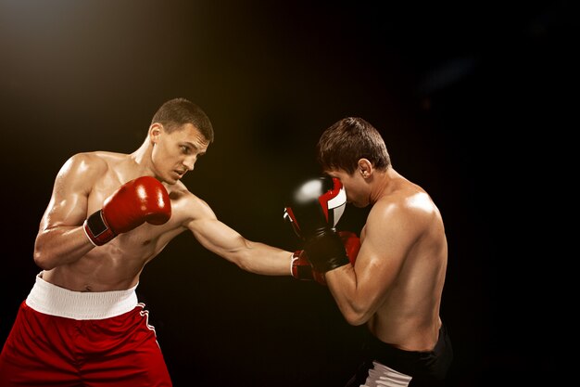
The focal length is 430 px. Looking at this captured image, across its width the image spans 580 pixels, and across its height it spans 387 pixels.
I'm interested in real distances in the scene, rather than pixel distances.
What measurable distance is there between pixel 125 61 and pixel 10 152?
2.72 feet

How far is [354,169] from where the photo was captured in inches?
75.9

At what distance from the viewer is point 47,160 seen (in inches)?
96.6

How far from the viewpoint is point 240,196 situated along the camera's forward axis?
2.68 m

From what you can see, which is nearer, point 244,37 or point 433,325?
point 433,325

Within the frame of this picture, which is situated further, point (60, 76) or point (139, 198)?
point (60, 76)

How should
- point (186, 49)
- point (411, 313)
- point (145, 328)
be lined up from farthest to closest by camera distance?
point (186, 49) → point (145, 328) → point (411, 313)

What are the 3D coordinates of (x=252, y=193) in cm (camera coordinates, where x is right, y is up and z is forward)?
(-23, 0, 270)

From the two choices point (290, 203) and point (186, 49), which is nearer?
point (290, 203)

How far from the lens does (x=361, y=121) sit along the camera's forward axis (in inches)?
77.0

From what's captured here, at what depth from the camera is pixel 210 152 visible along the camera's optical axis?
2641mm

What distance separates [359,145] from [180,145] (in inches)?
37.7

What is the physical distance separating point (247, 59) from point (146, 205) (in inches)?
49.7

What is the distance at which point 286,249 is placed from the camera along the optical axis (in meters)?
2.72

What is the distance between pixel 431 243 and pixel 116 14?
2.17 m

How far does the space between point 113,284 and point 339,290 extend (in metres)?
1.11

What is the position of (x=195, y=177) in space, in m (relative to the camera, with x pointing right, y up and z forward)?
(-0.57, 0.10, 2.62)

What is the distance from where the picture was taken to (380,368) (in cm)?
176

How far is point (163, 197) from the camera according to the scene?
185 centimetres

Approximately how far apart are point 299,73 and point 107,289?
165 centimetres

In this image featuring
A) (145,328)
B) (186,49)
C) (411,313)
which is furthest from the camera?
(186,49)

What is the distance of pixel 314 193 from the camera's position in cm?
191

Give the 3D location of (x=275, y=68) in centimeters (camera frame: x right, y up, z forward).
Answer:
(-9, 78, 267)
